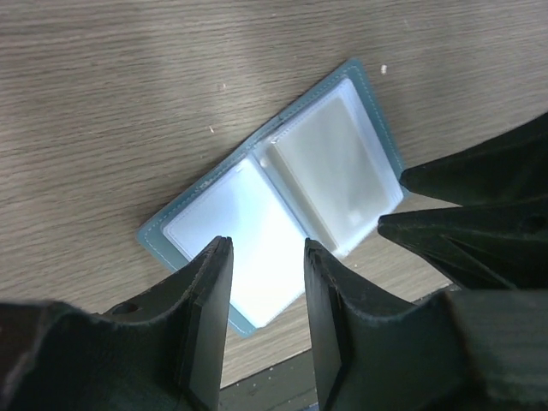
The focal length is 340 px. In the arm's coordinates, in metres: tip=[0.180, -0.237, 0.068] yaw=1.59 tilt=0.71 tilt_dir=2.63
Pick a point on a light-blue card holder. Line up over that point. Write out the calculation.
Light-blue card holder: pixel (314, 175)
Going straight down, the gripper lands at: (237, 221)
Error right in the picture ~ 0.047 m
Error up in the picture ~ 0.022 m
Picture right, in the arm's axes = (cos(yaw), sin(yaw)) = (cos(1.59), sin(1.59)) = (-0.019, 1.000)
Picture up, in the arm's axes = (-sin(yaw), cos(yaw)) = (-1.000, -0.019)
Move = error right * picture right + error up * picture up = 0.047 * (-0.019, 1.000) + 0.022 * (-1.000, -0.019) = (-0.023, 0.047) m
Target = tip + move = (0.180, -0.237) + (-0.023, 0.047) = (0.157, -0.190) m
Distance to move = sqrt((-0.023)**2 + 0.047**2) = 0.052 m
Lined up to begin with (within 0.02 m)? 0.052 >= 0.02, so no
